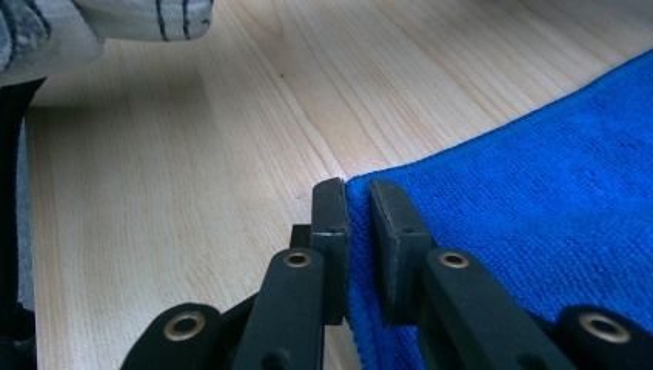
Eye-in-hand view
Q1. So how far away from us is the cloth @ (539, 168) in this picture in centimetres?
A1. 10.4cm from the camera.

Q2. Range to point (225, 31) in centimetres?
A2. The camera is 17.9cm from point (225, 31).

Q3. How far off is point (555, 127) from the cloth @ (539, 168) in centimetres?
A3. Around 2.3cm, point to point.

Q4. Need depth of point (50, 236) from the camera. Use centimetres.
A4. I'd estimate 12.9cm.

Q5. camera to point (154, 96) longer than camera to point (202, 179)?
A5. Yes

